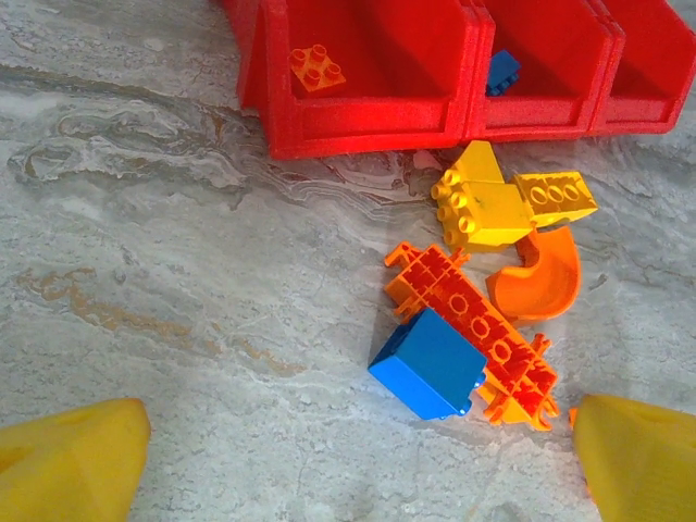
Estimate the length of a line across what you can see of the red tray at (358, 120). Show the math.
True size ≈ 12.9 cm
Edges: (239, 79), (470, 79)
Size in the image = 470 - 239 = 231 px
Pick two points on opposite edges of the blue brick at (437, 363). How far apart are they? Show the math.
True size ≈ 4.3 cm
Edges: (403, 402), (462, 336)
Size in the image = √((462 - 403)² + (402 - 336)²) = 89 px
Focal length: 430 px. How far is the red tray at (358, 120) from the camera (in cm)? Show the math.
Depth = focal length · true size / size in the image = 430 · 12.9 / 231 = 24.0 cm
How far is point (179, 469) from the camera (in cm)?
16.6
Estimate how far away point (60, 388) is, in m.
0.163
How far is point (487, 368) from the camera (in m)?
0.208
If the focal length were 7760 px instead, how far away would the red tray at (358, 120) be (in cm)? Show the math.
Depth = focal length · true size / size in the image = 7760 · 12.9 / 231 = 433.4 cm
